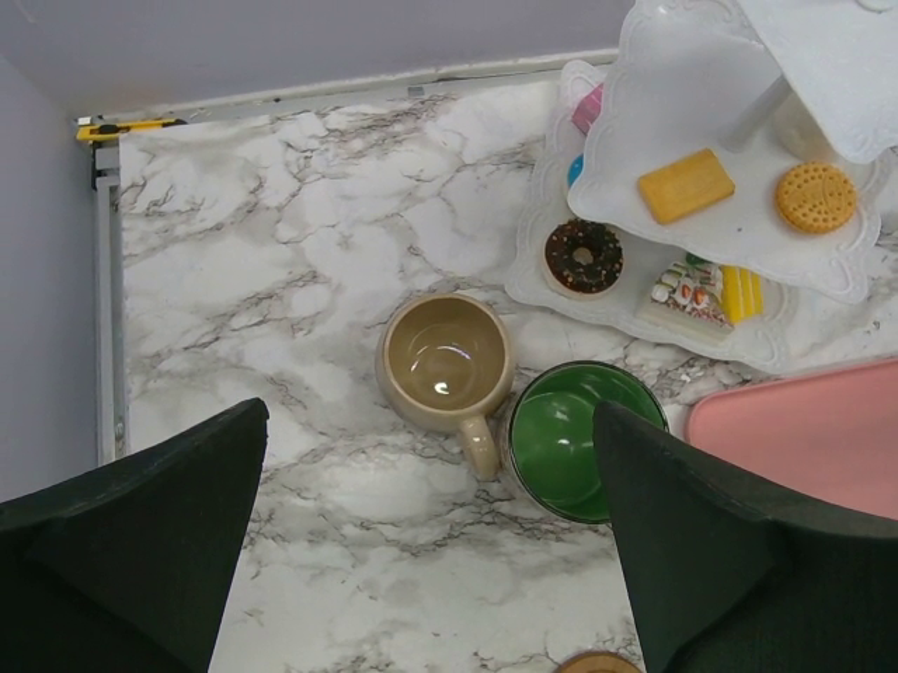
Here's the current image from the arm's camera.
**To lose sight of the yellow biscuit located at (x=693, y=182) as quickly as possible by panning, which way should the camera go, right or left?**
left

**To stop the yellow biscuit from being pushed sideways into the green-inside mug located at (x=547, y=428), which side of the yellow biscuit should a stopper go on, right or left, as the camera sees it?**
left

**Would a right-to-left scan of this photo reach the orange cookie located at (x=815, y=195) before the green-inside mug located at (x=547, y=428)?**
yes

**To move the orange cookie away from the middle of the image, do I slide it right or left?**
right

